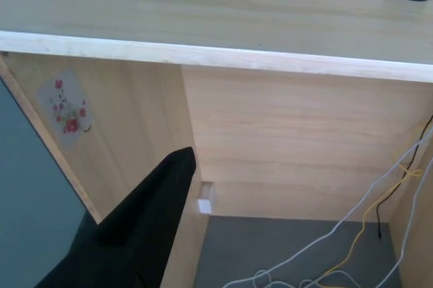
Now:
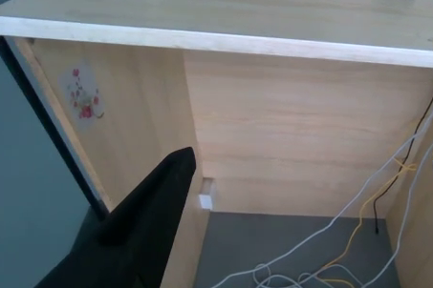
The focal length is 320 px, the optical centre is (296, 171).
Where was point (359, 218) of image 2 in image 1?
[362, 223]
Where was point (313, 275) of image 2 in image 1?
[315, 281]
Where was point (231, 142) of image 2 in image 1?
[231, 146]
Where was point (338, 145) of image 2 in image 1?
[341, 149]
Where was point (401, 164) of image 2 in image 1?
[406, 170]
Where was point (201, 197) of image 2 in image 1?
[199, 202]
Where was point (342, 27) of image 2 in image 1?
[349, 37]
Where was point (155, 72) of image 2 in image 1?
[149, 77]
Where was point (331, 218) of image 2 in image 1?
[333, 223]
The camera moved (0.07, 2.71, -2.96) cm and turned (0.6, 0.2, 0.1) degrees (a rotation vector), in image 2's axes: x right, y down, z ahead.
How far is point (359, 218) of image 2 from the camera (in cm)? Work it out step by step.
Match in image 1: (362, 223)
Lens distortion: small
Corrected for the turn = (362, 223) rotated by (-0.6, -0.2, -0.1) degrees = (361, 226)
Disparity in y = 226 - 218 = 8 px, too small to triangulate
Depth ≈ 130.3 cm
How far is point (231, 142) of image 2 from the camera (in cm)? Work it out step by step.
Match in image 1: (231, 146)
Lens distortion: small
Corrected for the turn = (231, 146) rotated by (-0.6, -0.2, -0.1) degrees = (230, 149)
Disparity in y = 149 - 142 = 7 px, too small to triangulate
Depth ≈ 100.3 cm
